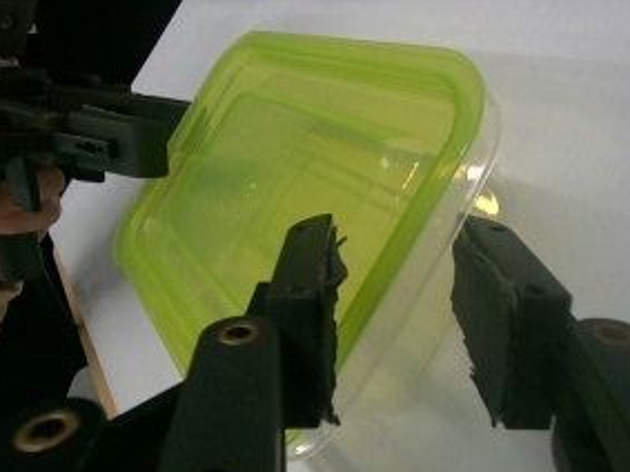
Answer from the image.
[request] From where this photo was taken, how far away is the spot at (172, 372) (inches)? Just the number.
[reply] 9.8
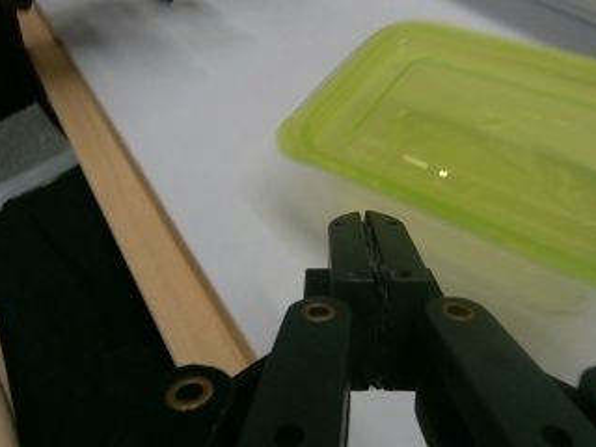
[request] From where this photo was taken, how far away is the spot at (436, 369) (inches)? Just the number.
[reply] 2.5
